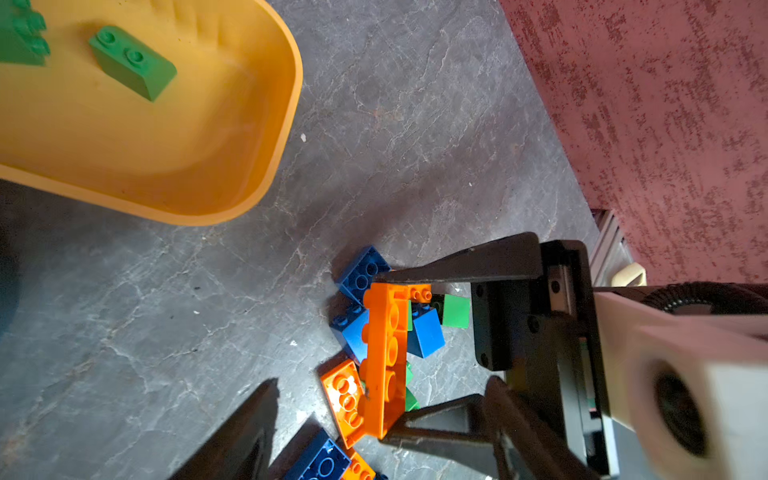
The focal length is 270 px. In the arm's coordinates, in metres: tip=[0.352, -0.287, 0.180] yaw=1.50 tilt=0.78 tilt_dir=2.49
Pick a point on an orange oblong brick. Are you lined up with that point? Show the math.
Orange oblong brick: at (385, 301)
Going straight down, the gripper lands at: (286, 328)
Offset right in the image: about 0.019 m
Offset up in the image: about 0.028 m
Image right, in the arm's axes = (cos(yaw), sin(yaw)) = (cos(1.50), sin(1.50)) = (0.071, 0.997)
Image up, in the arm's axes = (-sin(yaw), cos(yaw)) = (-0.997, 0.071)
Move = offset right * image right + offset up * image up = 0.019 * (0.071, 0.997) + 0.028 * (-0.997, 0.071) = (-0.027, 0.021) m
Target = tip + move = (0.352, -0.287) + (-0.027, 0.021) = (0.325, -0.266) m
Length of the move = sqrt((-0.027)^2 + 0.021^2) = 0.034 m
Lined up (within 0.02 m)? 0.034 >= 0.02, so no
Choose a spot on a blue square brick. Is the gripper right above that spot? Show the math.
Blue square brick: at (369, 264)
Going straight down, the gripper lands at: (286, 328)
Offset right in the image: about 0.072 m
Offset up in the image: about 0.054 m
Image right, in the arm's axes = (cos(yaw), sin(yaw)) = (cos(1.50), sin(1.50)) = (0.071, 0.997)
Image up, in the arm's axes = (-sin(yaw), cos(yaw)) = (-0.997, 0.071)
Move = offset right * image right + offset up * image up = 0.072 * (0.071, 0.997) + 0.054 * (-0.997, 0.071) = (-0.049, 0.076) m
Target = tip + move = (0.352, -0.287) + (-0.049, 0.076) = (0.303, -0.211) m
Length of the move = sqrt((-0.049)^2 + 0.076^2) = 0.090 m
Lined up (within 0.02 m)? 0.090 >= 0.02, so no
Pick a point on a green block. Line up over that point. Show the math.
Green block: at (126, 59)
Going straight down, the gripper lands at: (286, 328)
Offset right in the image: about -0.117 m
Offset up in the image: about 0.173 m
Image right, in the arm's axes = (cos(yaw), sin(yaw)) = (cos(1.50), sin(1.50)) = (0.071, 0.997)
Image up, in the arm's axes = (-sin(yaw), cos(yaw)) = (-0.997, 0.071)
Move = offset right * image right + offset up * image up = -0.117 * (0.071, 0.997) + 0.173 * (-0.997, 0.071) = (-0.181, -0.104) m
Target = tip + move = (0.352, -0.287) + (-0.181, -0.104) = (0.171, -0.391) m
Length of the move = sqrt((-0.181)^2 + (-0.104)^2) = 0.209 m
Lined up before moving (within 0.02 m)? 0.209 >= 0.02, so no
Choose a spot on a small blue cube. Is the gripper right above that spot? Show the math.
Small blue cube: at (425, 337)
Going straight down, the gripper lands at: (286, 328)
Offset right in the image: about 0.131 m
Offset up in the image: about -0.015 m
Image right, in the arm's axes = (cos(yaw), sin(yaw)) = (cos(1.50), sin(1.50)) = (0.071, 0.997)
Image up, in the arm's axes = (-sin(yaw), cos(yaw)) = (-0.997, 0.071)
Move = offset right * image right + offset up * image up = 0.131 * (0.071, 0.997) + (-0.015) * (-0.997, 0.071) = (0.024, 0.130) m
Target = tip + move = (0.352, -0.287) + (0.024, 0.130) = (0.376, -0.157) m
Length of the move = sqrt(0.024^2 + 0.130^2) = 0.132 m
Lined up (within 0.02 m)? 0.132 >= 0.02, so no
